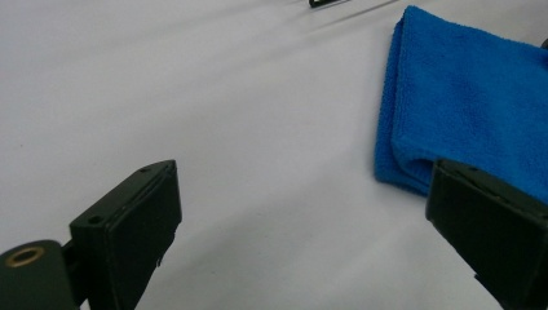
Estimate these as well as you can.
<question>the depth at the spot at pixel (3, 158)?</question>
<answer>14.1 cm</answer>
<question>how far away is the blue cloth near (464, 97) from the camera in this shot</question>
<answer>17.3 cm</answer>
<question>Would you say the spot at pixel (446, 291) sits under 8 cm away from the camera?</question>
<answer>no</answer>
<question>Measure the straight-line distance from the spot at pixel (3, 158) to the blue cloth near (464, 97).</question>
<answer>26.0 cm</answer>
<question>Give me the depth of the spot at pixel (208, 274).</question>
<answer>12.1 cm</answer>
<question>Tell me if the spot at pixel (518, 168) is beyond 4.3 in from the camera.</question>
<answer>yes</answer>
